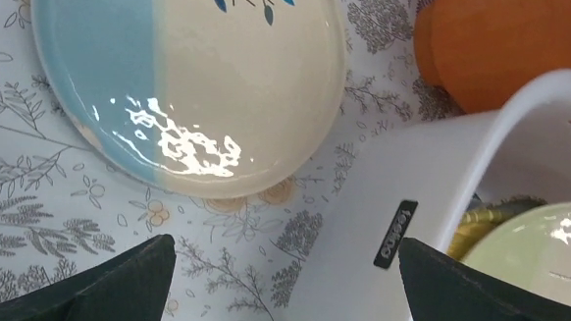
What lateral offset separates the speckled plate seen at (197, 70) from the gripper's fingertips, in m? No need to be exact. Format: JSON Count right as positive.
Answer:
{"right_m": -0.06}
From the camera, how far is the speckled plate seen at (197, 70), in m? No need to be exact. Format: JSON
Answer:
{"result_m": 0.25}
